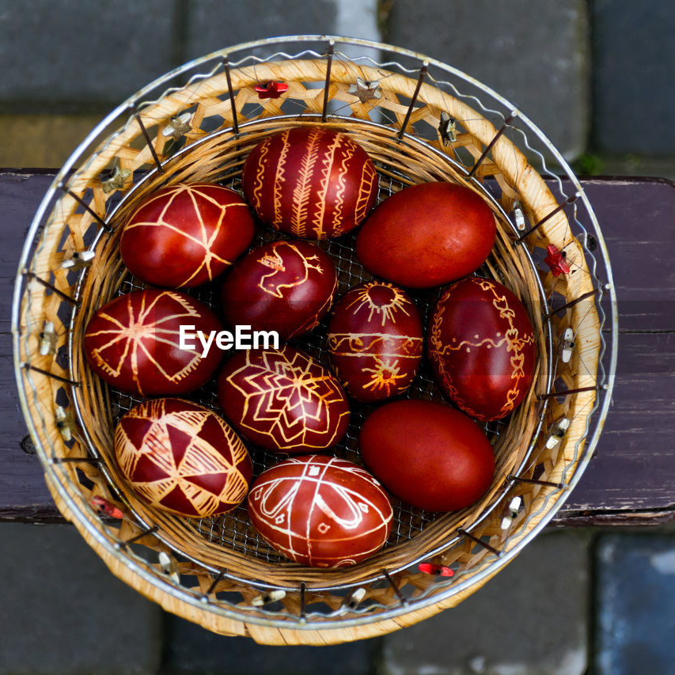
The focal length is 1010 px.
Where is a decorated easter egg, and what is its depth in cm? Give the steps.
Location: (320, 511)
Edge pixels: (249, 494), (390, 526)
Size in the image = √((390 - 249)² + (526 - 494)²) = 145 px
Physical size ≈ 5.6 cm
Depth = focal length × physical size / size in the image = 1010 × 5.6 / 145 = 39.0 cm
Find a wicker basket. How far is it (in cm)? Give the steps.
Location: (402, 153)
Edge pixels: (190, 614), (433, 62)
Size in the image = √((433 - 190)² + (614 - 62)²) = 603 px
Physical size ≈ 24.3 cm
Depth = focal length × physical size / size in the image = 1010 × 24.3 / 603 = 40.7 cm
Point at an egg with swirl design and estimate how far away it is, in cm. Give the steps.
Location: (483, 347)
Edge pixels: (469, 277), (494, 419)
Size in the image = √((494 - 469)² + (419 - 277)²) = 144 px
Physical size ≈ 5.8 cm
Depth = focal length × physical size / size in the image = 1010 × 5.8 / 144 = 40.7 cm
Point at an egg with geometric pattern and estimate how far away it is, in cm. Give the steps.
Location: (181, 458)
Edge pixels: (119, 422), (246, 494)
Size in the image = √((246 - 119)² + (494 - 422)²) = 146 px
Physical size ≈ 5.8 cm
Depth = focal length × physical size / size in the image = 1010 × 5.8 / 146 = 40.1 cm
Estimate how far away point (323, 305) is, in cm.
41.7
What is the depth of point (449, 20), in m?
0.577
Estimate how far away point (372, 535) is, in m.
0.394
